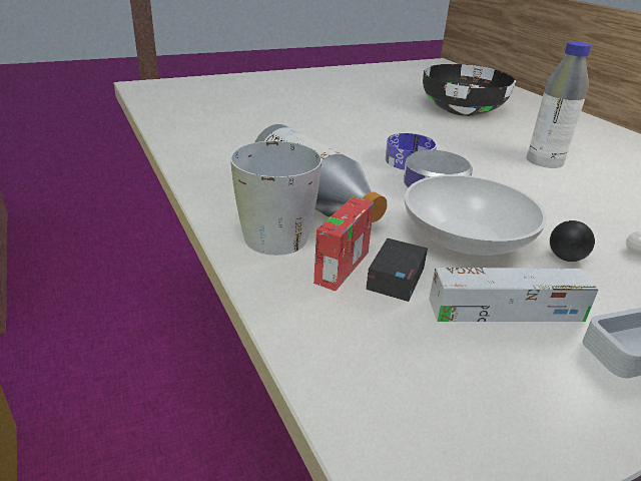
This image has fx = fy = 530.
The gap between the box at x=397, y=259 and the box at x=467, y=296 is 1.6 cm.
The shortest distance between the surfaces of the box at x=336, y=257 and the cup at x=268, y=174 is 3.1 cm.
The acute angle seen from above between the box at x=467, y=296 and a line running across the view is 3°.
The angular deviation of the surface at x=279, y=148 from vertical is 2°.
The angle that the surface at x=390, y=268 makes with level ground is 1°.
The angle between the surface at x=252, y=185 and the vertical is 3°.
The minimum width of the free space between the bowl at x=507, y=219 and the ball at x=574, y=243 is 1.3 cm.
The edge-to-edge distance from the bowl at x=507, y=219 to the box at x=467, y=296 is 3.7 cm.
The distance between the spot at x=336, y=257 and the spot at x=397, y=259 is 6.4 cm.
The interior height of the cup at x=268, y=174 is 8.8 cm.
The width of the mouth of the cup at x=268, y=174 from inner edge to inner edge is 8.6 cm.
